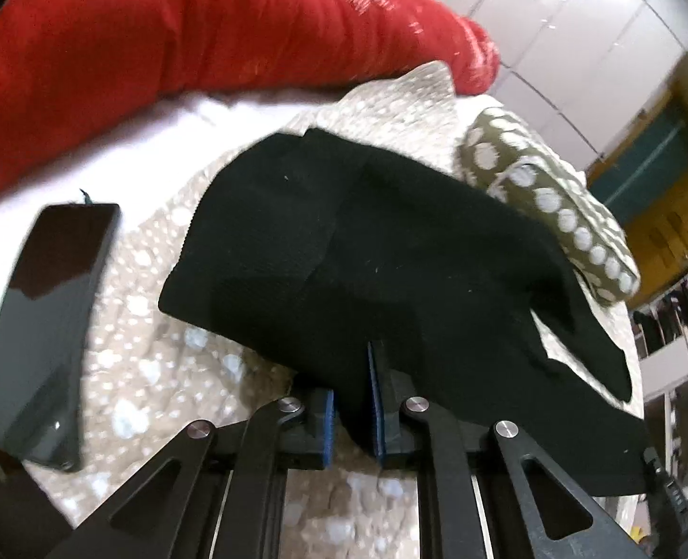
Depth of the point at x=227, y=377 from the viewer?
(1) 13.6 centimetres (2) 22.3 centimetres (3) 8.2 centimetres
1
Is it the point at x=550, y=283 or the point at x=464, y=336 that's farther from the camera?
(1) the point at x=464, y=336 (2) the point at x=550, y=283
2
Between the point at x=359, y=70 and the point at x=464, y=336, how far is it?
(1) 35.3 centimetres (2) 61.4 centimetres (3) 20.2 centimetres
1
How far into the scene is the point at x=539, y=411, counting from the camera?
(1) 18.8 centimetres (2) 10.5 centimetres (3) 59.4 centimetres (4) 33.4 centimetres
1
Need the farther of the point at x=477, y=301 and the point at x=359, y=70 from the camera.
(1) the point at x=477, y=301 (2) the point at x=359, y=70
2
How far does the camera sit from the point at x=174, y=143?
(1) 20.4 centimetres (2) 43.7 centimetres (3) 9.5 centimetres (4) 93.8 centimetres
1
